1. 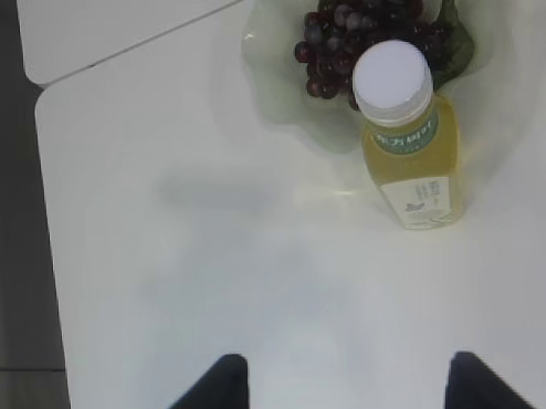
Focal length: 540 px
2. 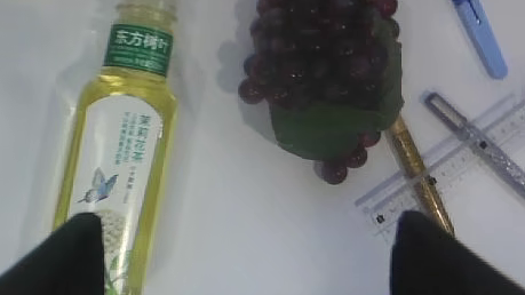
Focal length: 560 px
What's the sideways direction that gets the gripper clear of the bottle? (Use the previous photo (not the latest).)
Left.

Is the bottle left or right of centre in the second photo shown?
Left.

